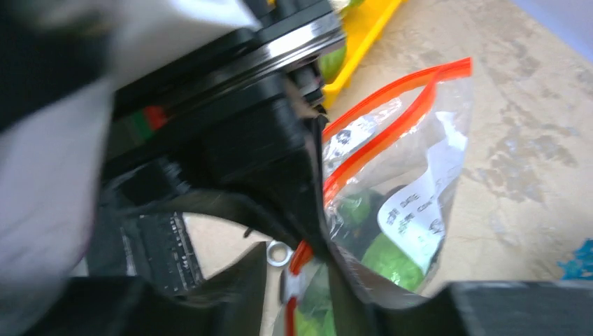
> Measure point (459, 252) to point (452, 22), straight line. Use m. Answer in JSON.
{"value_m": 0.431}
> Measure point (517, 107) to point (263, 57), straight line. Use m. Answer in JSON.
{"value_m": 0.534}
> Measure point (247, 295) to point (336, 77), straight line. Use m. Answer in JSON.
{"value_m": 0.372}
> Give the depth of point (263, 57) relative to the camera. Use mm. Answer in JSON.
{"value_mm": 72}
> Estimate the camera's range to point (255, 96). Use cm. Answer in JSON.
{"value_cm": 7.1}
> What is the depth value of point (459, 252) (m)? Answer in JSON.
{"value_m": 0.371}
